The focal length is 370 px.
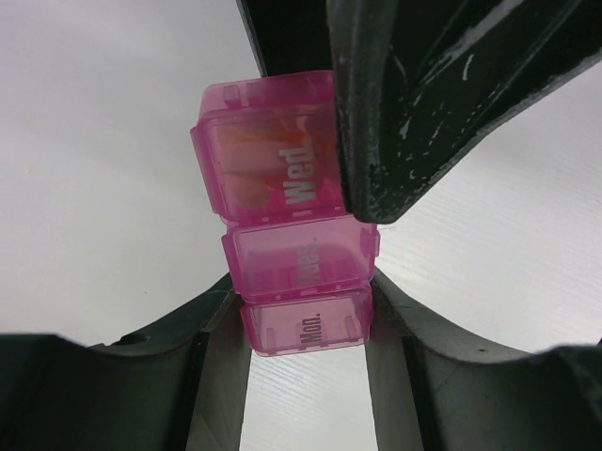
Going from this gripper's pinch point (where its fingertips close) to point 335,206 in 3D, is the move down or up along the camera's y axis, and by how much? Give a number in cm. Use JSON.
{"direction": "up", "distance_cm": 2.4}

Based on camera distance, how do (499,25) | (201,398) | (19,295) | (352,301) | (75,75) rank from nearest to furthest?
(499,25) < (201,398) < (352,301) < (75,75) < (19,295)

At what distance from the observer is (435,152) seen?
6.5 cm

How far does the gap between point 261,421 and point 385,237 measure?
16.0 cm

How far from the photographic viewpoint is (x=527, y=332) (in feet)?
0.82

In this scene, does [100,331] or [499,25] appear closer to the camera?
[499,25]

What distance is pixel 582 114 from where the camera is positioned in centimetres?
22.9

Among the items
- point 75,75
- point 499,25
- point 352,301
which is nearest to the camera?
point 499,25

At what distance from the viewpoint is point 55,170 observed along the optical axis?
24.1cm

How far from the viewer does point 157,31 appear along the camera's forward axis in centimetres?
22.7

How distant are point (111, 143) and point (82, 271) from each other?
9.0 centimetres

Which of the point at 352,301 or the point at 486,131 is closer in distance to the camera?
the point at 486,131

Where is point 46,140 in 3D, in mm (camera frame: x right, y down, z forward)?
(-170, -56, 239)

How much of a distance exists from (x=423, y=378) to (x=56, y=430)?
56mm

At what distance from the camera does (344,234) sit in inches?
3.58

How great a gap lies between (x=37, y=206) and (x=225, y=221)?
229mm

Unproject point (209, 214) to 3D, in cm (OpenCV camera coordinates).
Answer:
(-6.4, -0.8, 24.3)

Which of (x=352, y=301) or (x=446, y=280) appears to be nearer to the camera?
(x=352, y=301)

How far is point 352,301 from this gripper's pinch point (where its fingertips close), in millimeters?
44

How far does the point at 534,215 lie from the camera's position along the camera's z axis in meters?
0.24

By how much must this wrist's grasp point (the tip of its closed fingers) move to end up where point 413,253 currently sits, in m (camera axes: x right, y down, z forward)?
(0.070, -0.001, 0.094)

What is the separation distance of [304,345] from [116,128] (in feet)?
0.65

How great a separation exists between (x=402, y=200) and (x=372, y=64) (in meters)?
0.03

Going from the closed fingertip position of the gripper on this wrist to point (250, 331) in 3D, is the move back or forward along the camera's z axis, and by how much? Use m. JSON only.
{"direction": "back", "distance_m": 0.038}

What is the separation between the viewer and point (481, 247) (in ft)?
0.79

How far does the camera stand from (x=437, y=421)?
62 millimetres

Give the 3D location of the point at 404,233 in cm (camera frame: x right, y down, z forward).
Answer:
(6.5, 0.5, 24.2)
